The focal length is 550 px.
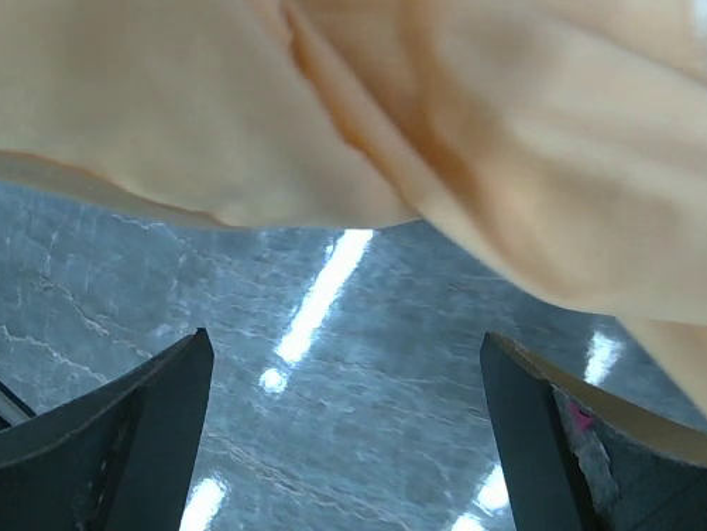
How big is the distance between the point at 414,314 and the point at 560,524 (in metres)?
0.134

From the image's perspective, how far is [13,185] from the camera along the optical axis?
28.8cm

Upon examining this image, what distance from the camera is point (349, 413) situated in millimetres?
236

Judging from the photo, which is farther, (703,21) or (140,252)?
(140,252)

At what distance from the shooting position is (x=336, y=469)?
240 millimetres

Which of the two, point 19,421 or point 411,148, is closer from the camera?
point 411,148

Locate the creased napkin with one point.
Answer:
[470, 103]

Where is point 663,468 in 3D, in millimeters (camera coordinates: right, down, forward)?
(37, 24, 65)

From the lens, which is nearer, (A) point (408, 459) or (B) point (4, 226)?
(A) point (408, 459)

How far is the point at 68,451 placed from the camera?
0.076 m

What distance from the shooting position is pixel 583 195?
0.190 metres

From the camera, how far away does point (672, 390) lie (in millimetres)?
198

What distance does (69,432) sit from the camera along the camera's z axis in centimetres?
8.3

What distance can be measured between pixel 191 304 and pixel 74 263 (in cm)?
7.2

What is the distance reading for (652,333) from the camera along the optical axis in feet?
0.649

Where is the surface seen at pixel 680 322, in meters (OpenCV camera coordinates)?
(0.110, 0.019, 0.183)

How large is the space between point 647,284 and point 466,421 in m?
0.086
